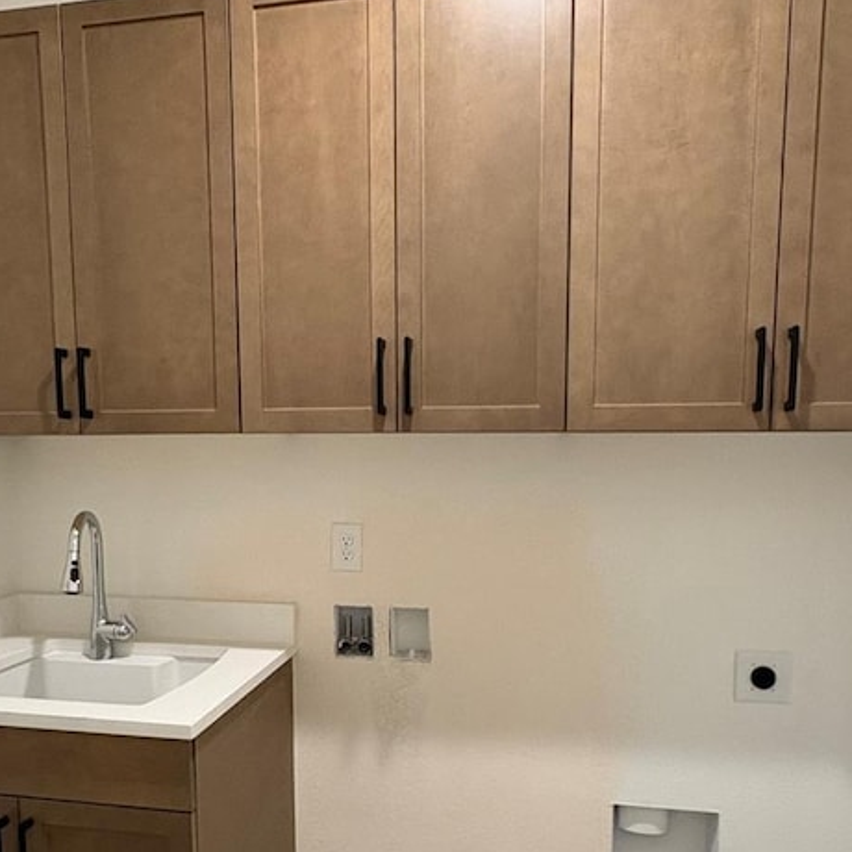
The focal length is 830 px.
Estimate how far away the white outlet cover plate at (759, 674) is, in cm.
194.0
